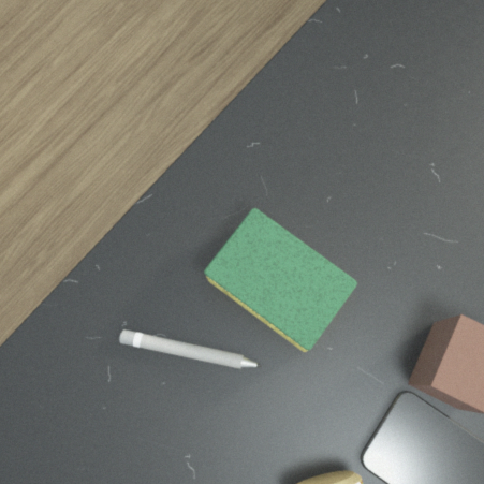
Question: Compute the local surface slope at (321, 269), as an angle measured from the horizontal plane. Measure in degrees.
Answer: 0 degrees

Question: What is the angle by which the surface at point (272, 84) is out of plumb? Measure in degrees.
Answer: 90 degrees

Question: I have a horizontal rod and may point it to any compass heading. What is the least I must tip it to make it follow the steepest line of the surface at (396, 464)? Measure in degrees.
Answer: 0 degrees

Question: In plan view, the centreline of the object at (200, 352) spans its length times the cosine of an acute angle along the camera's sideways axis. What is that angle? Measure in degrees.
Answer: 12 degrees

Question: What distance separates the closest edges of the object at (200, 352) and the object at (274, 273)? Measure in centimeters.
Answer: 2.8 cm

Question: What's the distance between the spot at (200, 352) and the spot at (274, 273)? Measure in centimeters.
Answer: 8.5 cm

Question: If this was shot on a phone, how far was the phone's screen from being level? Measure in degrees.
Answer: 12 degrees

